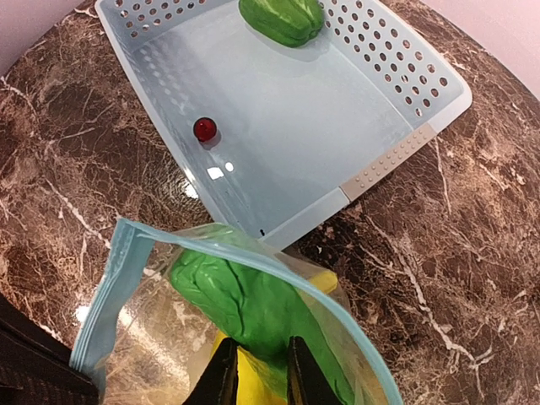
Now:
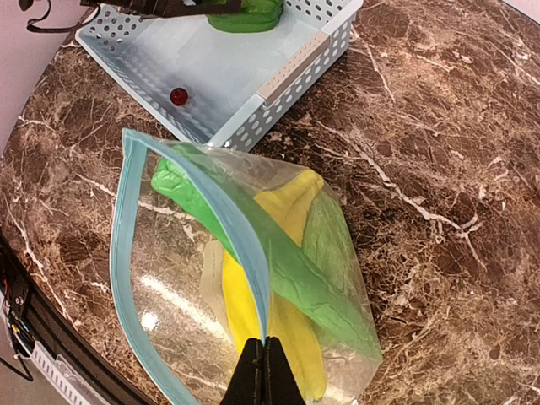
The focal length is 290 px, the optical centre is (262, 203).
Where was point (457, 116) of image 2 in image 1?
[501, 242]
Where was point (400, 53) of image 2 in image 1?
[465, 157]
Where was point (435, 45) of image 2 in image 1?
[497, 157]
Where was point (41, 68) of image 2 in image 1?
[45, 28]
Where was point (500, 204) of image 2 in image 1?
[513, 338]
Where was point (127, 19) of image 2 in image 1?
[164, 5]
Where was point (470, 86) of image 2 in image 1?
[518, 210]
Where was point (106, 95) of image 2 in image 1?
[109, 91]
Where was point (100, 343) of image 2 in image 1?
hidden
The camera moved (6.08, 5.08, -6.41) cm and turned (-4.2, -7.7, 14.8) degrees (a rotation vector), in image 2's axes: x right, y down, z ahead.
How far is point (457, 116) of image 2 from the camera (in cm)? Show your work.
Same point in image 1: (501, 242)
Lens distortion: too large to triangulate
Depth ≈ 25.1 cm
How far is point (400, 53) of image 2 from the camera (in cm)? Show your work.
Same point in image 1: (465, 157)
Lens distortion: too large to triangulate
Depth ≈ 27.4 cm
